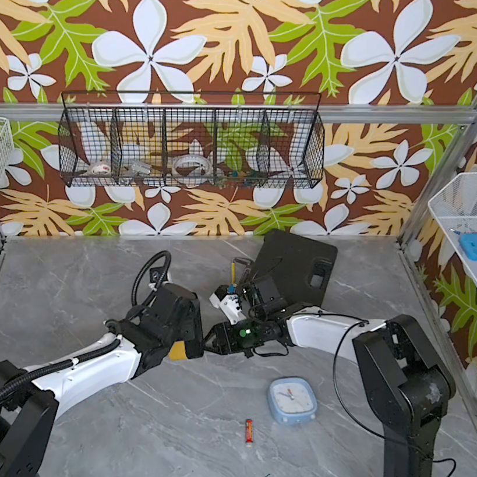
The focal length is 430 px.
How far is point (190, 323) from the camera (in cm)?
81.5
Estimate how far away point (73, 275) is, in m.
1.15
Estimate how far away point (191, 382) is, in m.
0.96
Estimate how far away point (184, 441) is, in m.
0.87
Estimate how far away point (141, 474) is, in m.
0.83
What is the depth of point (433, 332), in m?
1.05
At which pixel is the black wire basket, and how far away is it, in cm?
(116, 140), 98.4 cm
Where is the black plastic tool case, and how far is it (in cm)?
(290, 268), 108.5 cm
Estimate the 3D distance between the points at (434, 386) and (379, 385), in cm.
7.1
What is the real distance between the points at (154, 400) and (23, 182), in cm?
65.4
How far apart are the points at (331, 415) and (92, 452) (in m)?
0.50
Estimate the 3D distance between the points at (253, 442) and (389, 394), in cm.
40.4
